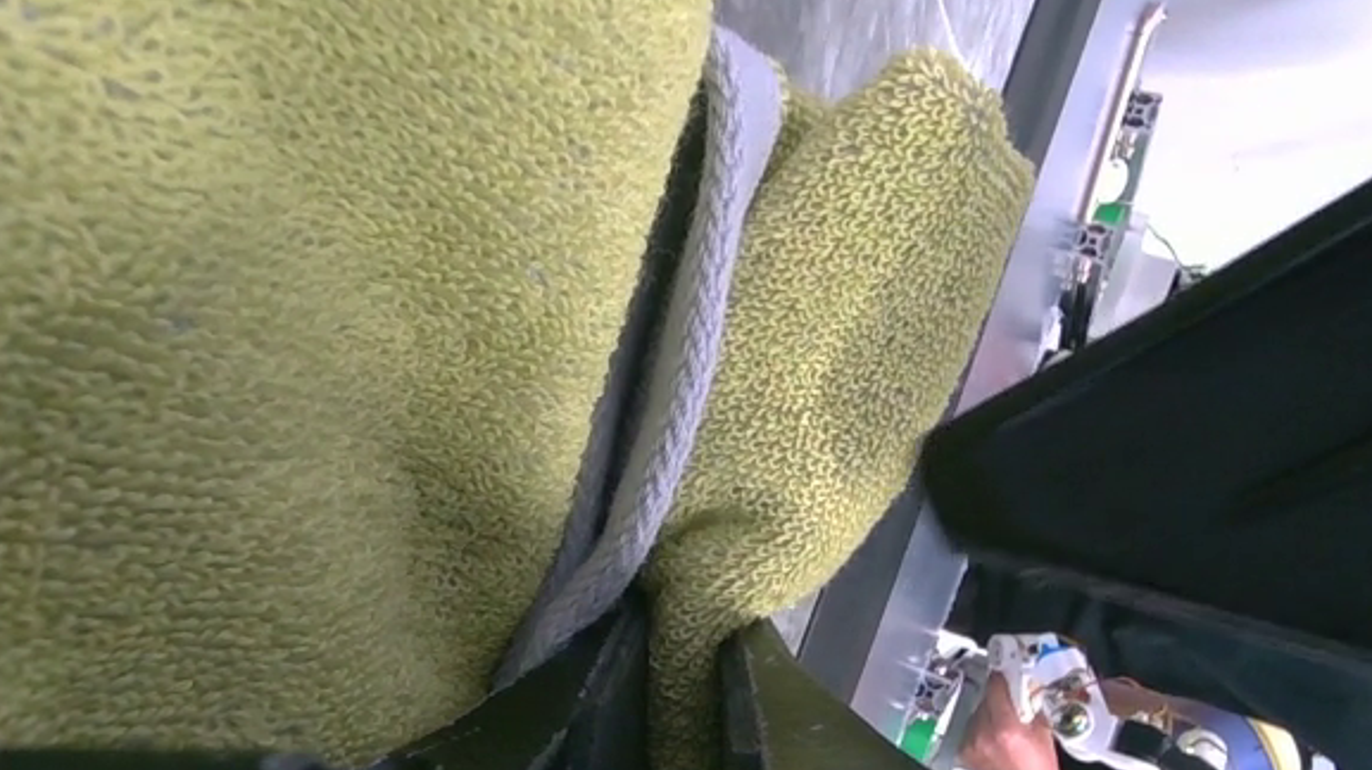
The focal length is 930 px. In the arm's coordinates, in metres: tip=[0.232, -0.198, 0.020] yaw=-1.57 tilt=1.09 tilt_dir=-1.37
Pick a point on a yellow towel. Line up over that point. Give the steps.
Yellow towel: pixel (892, 200)
Going straight down, the gripper lands at: (667, 596)
Error right in the image ~ 0.024 m
Error up in the image ~ 0.062 m
Image right, in the arm's axes = (cos(yaw), sin(yaw)) = (cos(-1.57), sin(-1.57)) = (0.001, -1.000)
Image up, in the arm's axes = (-sin(yaw), cos(yaw)) = (1.000, 0.001)
Move = error right * image right + error up * image up = 0.024 * (0.001, -1.000) + 0.062 * (1.000, 0.001) = (0.062, -0.024) m
Goal = tip + move = (0.232, -0.198) + (0.062, -0.024) = (0.294, -0.222) m
Length of the move = sqrt(0.062**2 + (-0.024)**2) = 0.066 m
Lined up already (within 0.02 m)? 0.066 >= 0.02, so no
